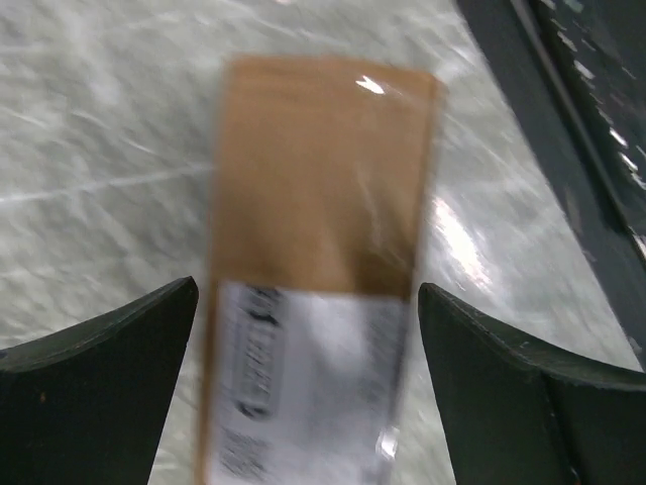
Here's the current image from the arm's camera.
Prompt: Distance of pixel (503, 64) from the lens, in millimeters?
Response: Around 198mm.

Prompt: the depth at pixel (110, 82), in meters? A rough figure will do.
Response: Around 0.20m.

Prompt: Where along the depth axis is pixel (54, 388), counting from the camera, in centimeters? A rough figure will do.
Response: Around 7cm.

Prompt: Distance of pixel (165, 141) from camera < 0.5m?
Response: Yep.

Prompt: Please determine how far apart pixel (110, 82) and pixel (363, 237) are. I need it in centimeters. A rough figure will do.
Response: Around 16cm.

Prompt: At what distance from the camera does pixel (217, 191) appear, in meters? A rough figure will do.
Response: Around 0.13m.

